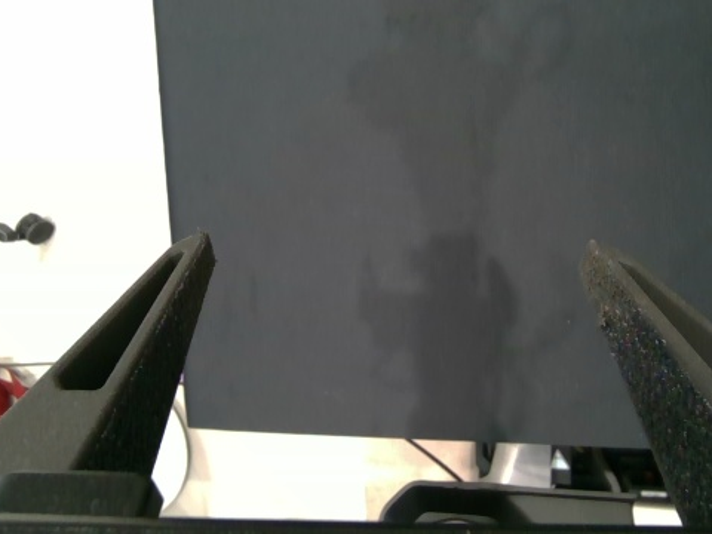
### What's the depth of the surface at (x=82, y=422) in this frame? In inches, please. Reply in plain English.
The distance between the lens and the surface at (x=82, y=422) is 2.8 in.

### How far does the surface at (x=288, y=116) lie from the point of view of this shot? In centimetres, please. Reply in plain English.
The surface at (x=288, y=116) sits 42.7 cm from the camera.

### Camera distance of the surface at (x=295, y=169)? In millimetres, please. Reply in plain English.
The surface at (x=295, y=169) appears at a camera distance of 430 mm.

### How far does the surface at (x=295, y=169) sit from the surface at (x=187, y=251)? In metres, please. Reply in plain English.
The distance separating the surface at (x=187, y=251) and the surface at (x=295, y=169) is roughly 0.329 m.

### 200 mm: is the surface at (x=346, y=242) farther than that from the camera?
yes

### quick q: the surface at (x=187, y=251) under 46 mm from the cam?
no

